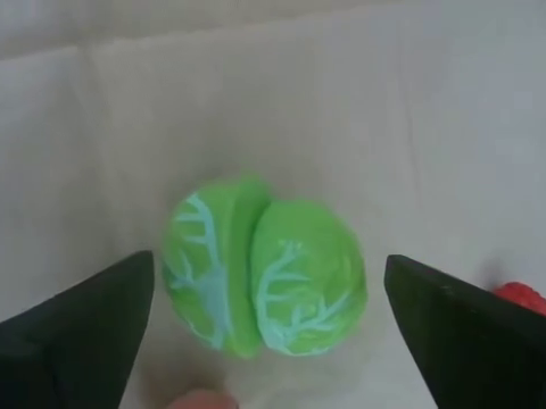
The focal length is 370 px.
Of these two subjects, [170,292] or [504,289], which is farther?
[504,289]

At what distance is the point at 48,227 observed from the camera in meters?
0.102

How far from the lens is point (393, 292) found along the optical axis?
103 millimetres

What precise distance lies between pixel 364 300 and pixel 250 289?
0.033 metres

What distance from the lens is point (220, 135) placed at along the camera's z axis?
0.123 m

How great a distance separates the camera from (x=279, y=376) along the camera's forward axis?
0.452 feet

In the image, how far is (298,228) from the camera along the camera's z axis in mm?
97

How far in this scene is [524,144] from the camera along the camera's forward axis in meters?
0.189

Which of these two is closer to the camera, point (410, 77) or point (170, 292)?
point (170, 292)

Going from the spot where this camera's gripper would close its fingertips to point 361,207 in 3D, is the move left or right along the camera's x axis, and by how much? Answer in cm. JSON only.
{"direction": "right", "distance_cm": 3.4}

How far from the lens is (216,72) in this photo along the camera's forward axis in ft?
0.396

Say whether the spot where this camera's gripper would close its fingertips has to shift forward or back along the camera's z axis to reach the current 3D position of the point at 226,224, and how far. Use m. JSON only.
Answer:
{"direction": "back", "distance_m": 0.021}

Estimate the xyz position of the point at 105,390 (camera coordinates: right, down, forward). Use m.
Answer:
(-0.032, 0.036, 0.068)

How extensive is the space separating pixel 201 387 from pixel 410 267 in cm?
8.0

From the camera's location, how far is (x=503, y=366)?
0.068 m

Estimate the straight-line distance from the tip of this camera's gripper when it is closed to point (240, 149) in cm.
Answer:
4.2

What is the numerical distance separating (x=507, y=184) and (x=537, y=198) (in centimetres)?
2.3

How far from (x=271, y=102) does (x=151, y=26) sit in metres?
0.045

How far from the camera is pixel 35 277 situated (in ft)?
0.335

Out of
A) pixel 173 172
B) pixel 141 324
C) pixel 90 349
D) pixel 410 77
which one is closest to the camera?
pixel 90 349

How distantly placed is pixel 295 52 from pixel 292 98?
0.016 m

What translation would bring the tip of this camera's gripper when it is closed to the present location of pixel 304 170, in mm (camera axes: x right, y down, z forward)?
(10, -31, 28)

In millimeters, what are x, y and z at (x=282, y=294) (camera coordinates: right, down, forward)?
(2, 23, 93)

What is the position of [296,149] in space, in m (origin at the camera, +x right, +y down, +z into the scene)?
(0.008, -0.020, 0.136)

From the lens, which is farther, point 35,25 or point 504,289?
point 504,289

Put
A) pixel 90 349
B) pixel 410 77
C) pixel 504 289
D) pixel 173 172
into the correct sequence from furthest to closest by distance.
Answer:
pixel 504 289
pixel 410 77
pixel 173 172
pixel 90 349

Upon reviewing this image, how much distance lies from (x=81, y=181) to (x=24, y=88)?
30 mm
